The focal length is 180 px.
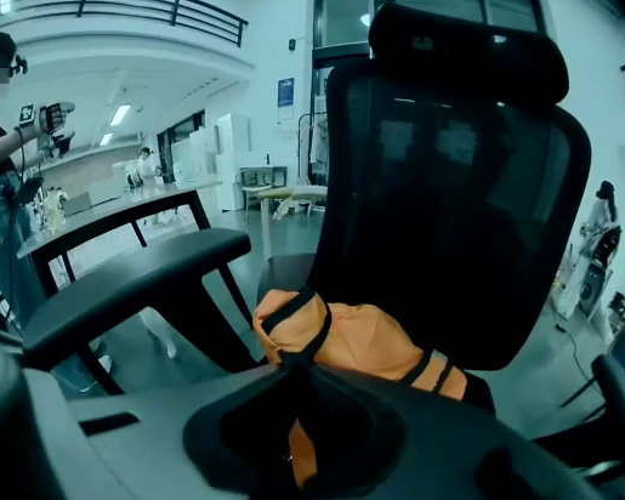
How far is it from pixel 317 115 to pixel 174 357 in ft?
9.912

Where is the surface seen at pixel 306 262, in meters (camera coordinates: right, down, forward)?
(-0.024, 0.050, 0.722)

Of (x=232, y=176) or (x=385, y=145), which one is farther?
(x=232, y=176)

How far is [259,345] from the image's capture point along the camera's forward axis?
791 mm

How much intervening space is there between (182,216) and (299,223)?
94.48 inches

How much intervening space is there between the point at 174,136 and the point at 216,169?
2.875m

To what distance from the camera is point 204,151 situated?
2.839m

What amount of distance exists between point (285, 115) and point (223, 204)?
1839mm

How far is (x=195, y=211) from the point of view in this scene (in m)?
0.593

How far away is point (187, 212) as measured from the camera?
324.7 cm

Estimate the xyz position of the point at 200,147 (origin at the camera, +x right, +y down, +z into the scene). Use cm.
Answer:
(-204.3, -197.6, 292.6)

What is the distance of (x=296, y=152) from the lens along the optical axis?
8.930 ft

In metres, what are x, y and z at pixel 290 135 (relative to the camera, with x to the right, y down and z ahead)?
(-0.323, -1.794, 2.652)

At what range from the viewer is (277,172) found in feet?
9.363

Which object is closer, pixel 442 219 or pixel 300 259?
pixel 442 219

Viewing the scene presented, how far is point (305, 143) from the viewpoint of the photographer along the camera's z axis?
2.753 m

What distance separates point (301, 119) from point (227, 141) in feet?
4.164

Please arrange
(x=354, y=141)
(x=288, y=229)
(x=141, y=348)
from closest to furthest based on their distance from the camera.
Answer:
(x=354, y=141) < (x=141, y=348) < (x=288, y=229)

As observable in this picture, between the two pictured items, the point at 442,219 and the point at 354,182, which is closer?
the point at 442,219

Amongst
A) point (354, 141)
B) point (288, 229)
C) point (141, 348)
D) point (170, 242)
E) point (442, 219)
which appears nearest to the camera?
point (170, 242)

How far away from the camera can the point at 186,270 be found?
0.472 ft

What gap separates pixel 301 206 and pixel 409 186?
2.848m

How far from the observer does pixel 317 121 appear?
229.0 centimetres
